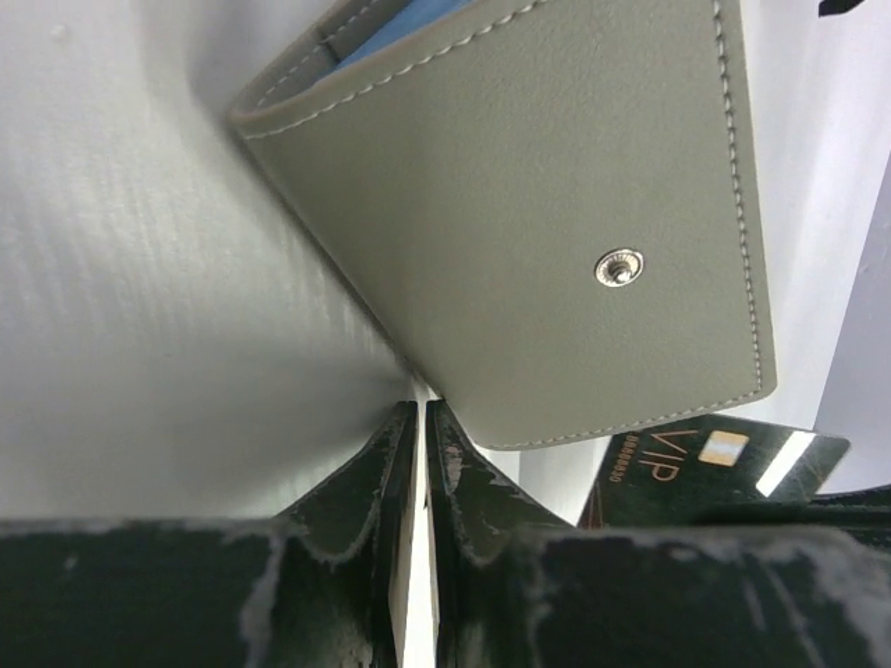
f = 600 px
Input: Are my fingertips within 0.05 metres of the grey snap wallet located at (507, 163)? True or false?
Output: False.
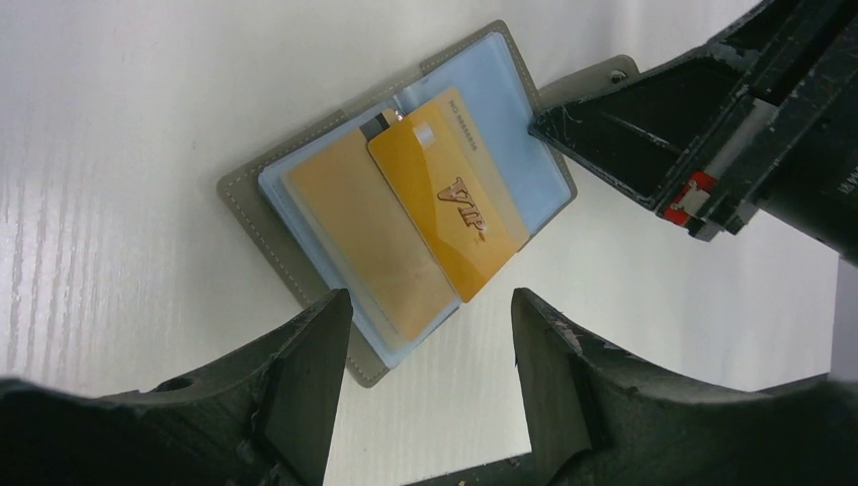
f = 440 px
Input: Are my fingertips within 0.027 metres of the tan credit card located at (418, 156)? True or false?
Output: False.
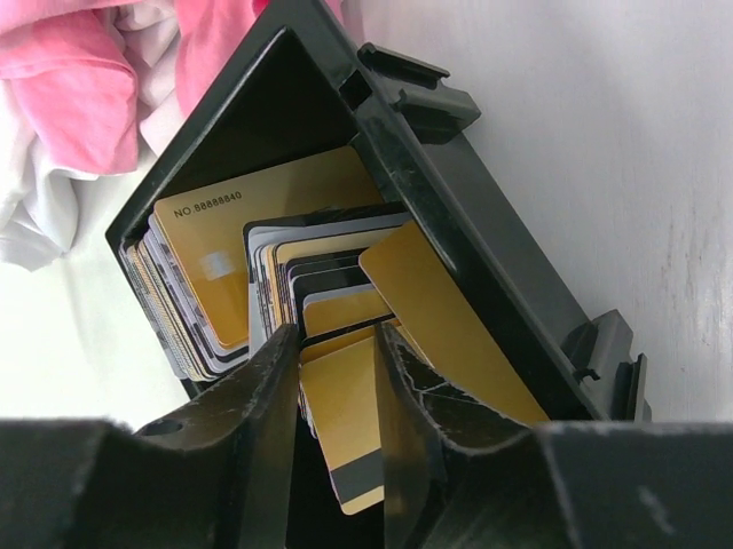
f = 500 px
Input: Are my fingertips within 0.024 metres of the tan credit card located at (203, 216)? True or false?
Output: False.
